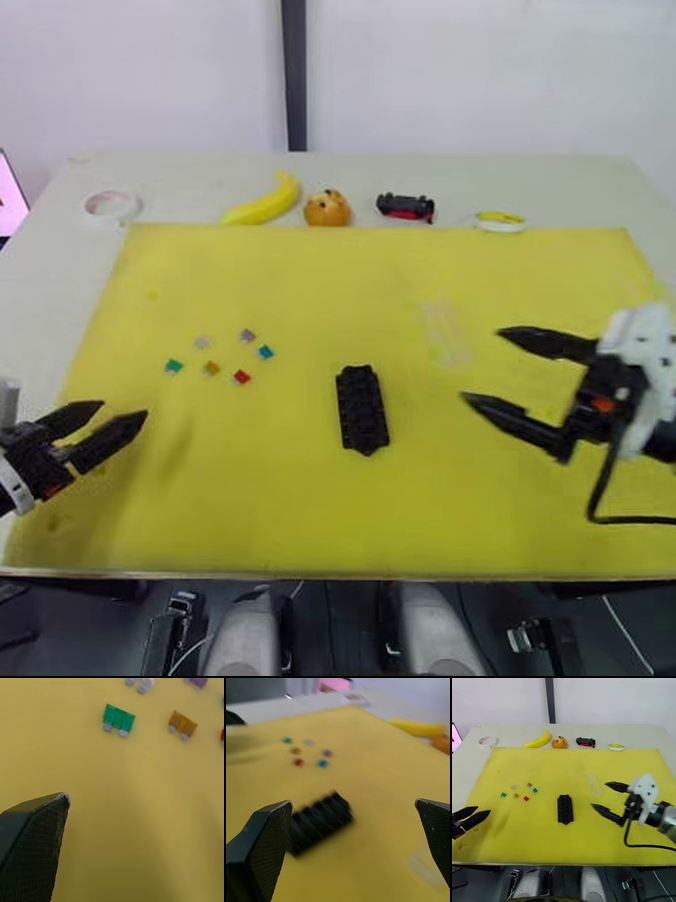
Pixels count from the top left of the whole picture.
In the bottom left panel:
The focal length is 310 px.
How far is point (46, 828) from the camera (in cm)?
8.1
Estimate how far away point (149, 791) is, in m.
0.168
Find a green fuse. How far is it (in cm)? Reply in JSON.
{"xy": [118, 720], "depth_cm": 18.5}
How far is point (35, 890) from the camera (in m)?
0.074
